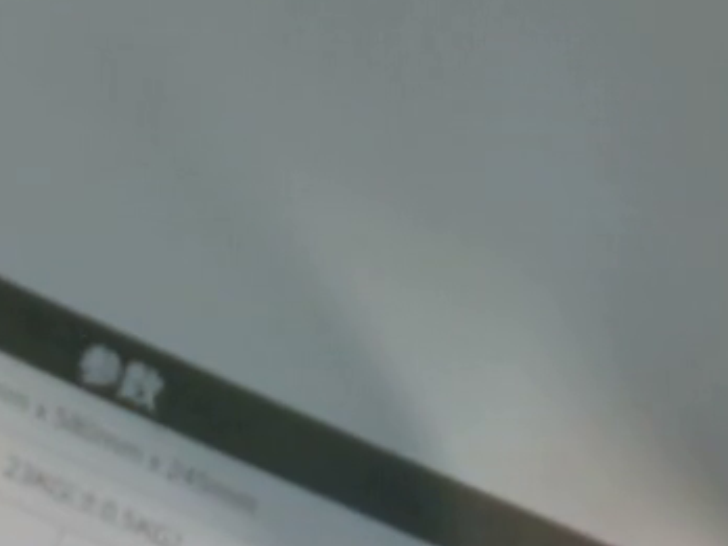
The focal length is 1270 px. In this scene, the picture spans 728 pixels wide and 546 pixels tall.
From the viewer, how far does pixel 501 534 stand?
0.138 meters

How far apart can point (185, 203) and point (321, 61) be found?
0.021m

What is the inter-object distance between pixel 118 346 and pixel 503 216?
45 millimetres

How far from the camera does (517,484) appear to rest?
5.38 inches

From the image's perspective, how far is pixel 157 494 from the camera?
144 mm

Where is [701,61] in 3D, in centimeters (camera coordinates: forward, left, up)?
(12.5, -3.1, 2.0)

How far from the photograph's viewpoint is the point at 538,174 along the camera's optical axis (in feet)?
0.424

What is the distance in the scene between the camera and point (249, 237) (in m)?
0.136

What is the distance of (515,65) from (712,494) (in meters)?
0.048

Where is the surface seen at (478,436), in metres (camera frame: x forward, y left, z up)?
(0.136, -0.012, -0.017)

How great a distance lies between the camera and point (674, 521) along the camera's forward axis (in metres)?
0.135

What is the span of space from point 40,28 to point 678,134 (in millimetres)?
66

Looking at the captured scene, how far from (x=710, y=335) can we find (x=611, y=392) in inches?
0.43

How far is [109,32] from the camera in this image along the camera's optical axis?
0.134m

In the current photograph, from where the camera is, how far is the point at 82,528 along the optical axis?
5.80 inches

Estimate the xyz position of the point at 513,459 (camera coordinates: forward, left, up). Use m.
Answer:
(0.136, -0.016, -0.020)

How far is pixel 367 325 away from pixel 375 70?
0.026 m

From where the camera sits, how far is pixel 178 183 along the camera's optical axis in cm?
13.6
